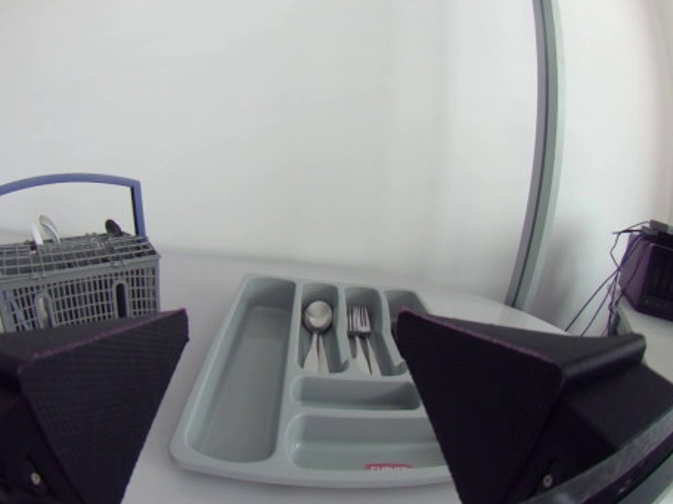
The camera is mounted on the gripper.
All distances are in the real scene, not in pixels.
Input: how far apart the spot at x=108, y=87 and the spot at x=300, y=386
Output: The estimated distance from the spot at x=300, y=386 to the spot at x=108, y=87 is 81.9 centimeters.
Input: Which one is deeper in the image, the spot at x=303, y=75 or the spot at x=300, y=386?
Output: From the camera's viewpoint, the farther of the spot at x=300, y=386 and the spot at x=303, y=75 is the spot at x=303, y=75.
Input: Please tell me the depth of the spot at x=142, y=174 as seen from the camera.
Output: As far as I can tell, the spot at x=142, y=174 is 70.3 centimeters from the camera.
